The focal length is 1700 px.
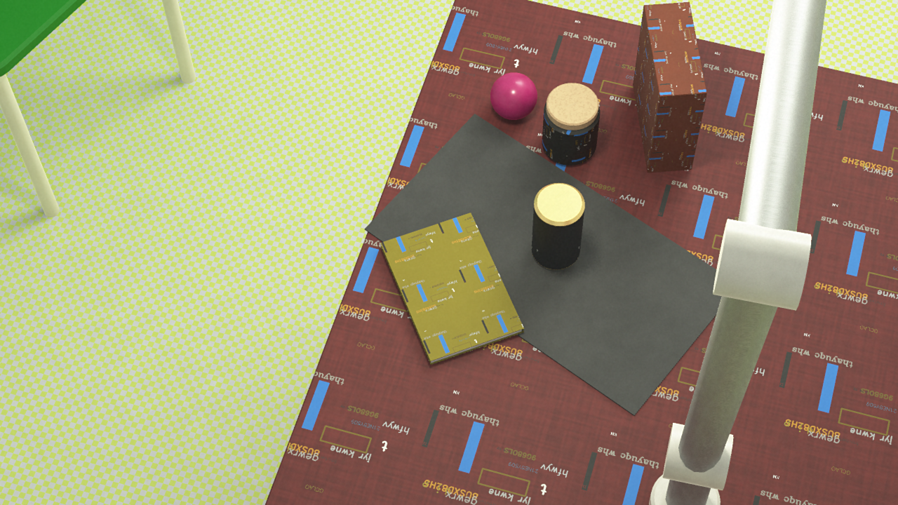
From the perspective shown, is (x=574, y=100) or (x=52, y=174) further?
(x=52, y=174)

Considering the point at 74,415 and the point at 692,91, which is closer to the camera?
the point at 692,91

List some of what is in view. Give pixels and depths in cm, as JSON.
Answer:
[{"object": "box", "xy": [668, 87], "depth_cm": 222.4}, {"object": "book", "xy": [451, 288], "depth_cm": 227.0}]

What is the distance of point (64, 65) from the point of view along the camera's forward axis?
3.323 metres

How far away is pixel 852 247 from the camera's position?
2311mm

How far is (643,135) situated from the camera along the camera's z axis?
7.820 ft

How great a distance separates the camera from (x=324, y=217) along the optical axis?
10.302 ft

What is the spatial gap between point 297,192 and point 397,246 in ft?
2.936

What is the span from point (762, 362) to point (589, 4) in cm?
132.9

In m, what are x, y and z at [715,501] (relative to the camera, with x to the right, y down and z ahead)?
(0.328, 0.305, 2.090)

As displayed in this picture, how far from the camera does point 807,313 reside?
2.260 meters

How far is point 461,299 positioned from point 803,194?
50.4 centimetres

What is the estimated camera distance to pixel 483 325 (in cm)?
224.2

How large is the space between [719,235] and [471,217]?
0.339m

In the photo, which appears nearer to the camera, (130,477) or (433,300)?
(433,300)

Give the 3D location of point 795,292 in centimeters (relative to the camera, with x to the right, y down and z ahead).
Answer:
(28.7, 3.3, 140.9)

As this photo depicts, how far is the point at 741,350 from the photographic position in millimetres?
1566

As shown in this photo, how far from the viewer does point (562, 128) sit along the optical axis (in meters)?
2.312
